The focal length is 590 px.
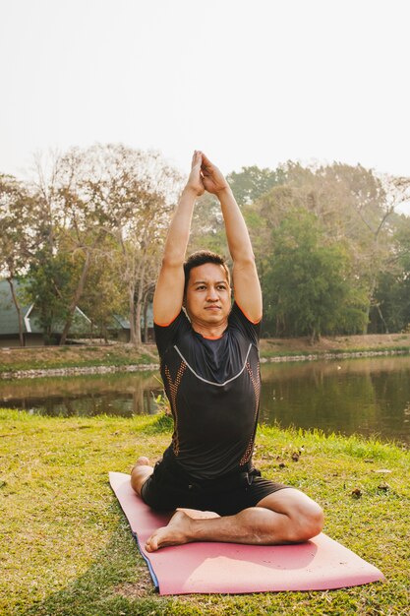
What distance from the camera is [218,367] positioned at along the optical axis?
11.6ft

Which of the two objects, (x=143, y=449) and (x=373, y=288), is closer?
(x=143, y=449)

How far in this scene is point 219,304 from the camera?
3674 millimetres

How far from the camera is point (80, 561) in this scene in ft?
10.7

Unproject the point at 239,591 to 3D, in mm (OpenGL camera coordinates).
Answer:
(164, -1354, -2836)

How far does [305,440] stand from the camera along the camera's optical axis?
25.5ft

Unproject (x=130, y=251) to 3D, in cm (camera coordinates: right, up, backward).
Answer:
(-401, 303, -3186)

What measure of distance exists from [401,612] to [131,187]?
1149 inches

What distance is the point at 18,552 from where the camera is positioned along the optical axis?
3385 mm

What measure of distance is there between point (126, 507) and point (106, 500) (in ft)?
1.19

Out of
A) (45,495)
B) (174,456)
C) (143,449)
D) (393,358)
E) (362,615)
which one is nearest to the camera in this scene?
(362,615)

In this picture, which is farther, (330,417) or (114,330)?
(114,330)

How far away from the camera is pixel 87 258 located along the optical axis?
101 feet

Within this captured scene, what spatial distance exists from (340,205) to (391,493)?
41214mm

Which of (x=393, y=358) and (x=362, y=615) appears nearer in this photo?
(x=362, y=615)

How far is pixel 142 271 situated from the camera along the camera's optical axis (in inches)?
1217

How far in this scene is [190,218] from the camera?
147 inches

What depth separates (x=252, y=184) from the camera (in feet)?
225

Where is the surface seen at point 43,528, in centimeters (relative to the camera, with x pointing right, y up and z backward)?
(-104, -142, -382)

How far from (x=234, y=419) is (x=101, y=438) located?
441cm

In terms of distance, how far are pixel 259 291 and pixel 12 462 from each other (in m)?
3.52

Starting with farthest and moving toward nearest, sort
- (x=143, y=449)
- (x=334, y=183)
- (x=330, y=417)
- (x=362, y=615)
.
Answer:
(x=334, y=183)
(x=330, y=417)
(x=143, y=449)
(x=362, y=615)

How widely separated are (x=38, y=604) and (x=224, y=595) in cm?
86
